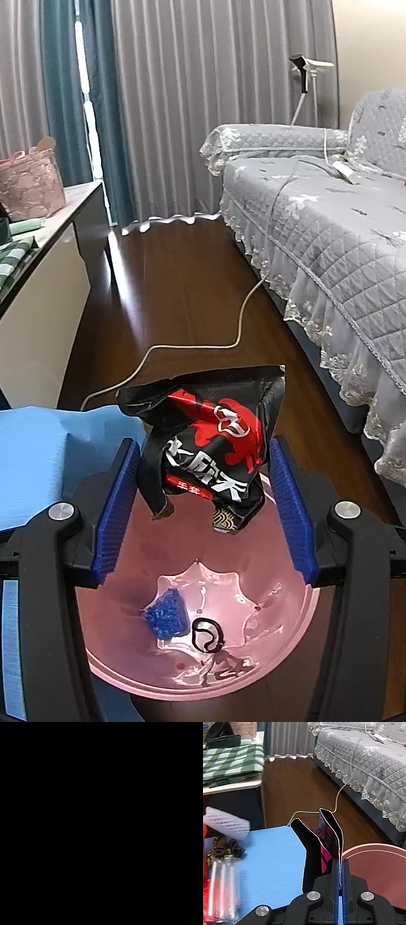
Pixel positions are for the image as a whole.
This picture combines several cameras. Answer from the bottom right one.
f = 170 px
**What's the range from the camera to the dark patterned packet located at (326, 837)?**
13.0 centimetres

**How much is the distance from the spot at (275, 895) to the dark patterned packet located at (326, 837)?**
14.4 centimetres

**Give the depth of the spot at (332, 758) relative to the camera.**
118.1 centimetres

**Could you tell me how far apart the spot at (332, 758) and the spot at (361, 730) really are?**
69.7 centimetres

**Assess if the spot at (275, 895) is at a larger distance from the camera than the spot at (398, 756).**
nope

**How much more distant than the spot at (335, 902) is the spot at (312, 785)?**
122.4 centimetres

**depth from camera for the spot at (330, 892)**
8.0 centimetres

